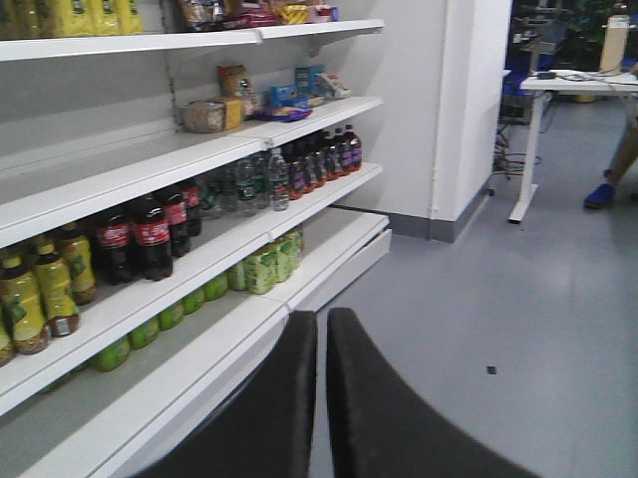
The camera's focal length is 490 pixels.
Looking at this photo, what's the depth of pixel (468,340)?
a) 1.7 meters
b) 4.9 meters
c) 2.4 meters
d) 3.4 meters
a)
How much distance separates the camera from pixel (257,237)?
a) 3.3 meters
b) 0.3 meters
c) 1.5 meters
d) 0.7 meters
c)
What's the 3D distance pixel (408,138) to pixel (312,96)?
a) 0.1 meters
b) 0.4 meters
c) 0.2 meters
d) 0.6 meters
d)
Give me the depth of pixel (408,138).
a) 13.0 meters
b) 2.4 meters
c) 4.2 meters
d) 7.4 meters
b)
